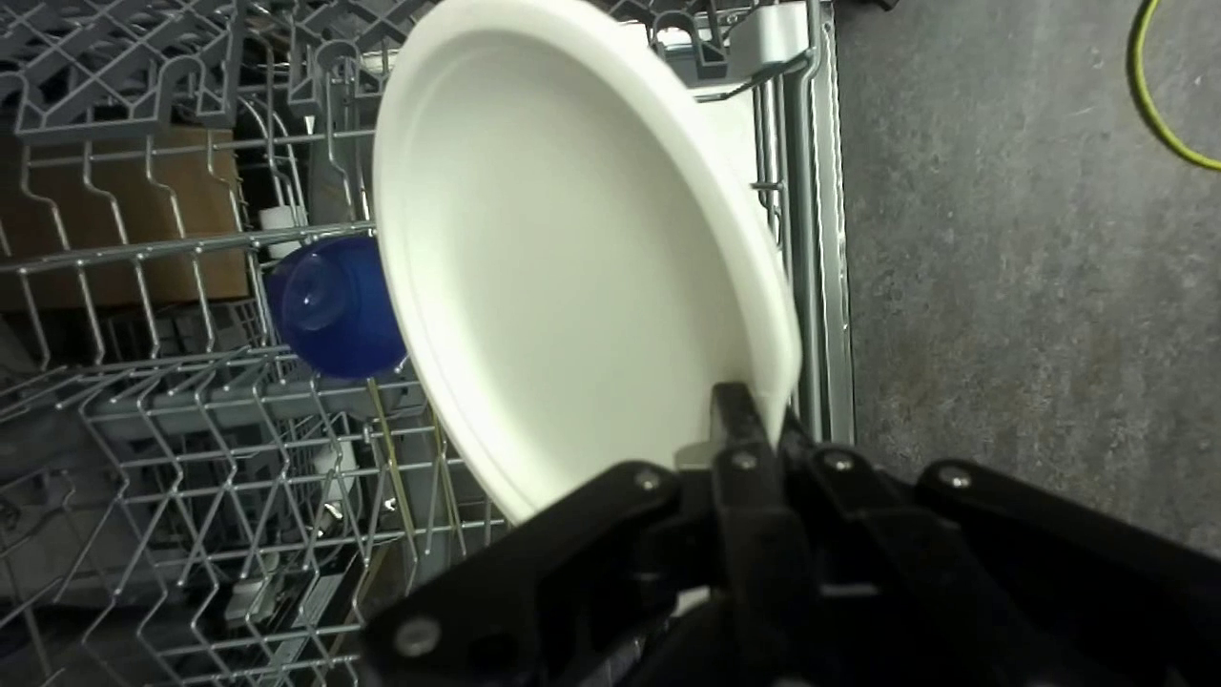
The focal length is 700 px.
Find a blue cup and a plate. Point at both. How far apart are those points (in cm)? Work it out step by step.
Blue cup: at (340, 304), depth ≈ 36.6 cm
Plate: at (572, 238), depth ≈ 20.2 cm
Difference across the image ≈ 13.1 cm
Depth difference = 36.6 − 20.2 = 16.4 cm
Total distance = √(difference across the image² + depth difference²) = √(13.1² + 16.4²) = 21.0 cm
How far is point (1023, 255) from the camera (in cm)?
110.5
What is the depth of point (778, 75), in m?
0.346
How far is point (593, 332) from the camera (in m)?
0.211
